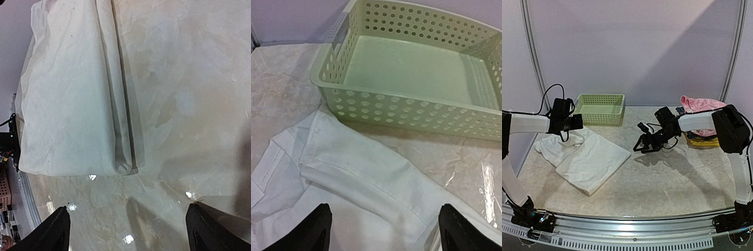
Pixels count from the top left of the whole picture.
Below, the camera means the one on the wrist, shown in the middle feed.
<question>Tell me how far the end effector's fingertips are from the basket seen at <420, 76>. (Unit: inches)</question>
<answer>about 9.3 in</answer>
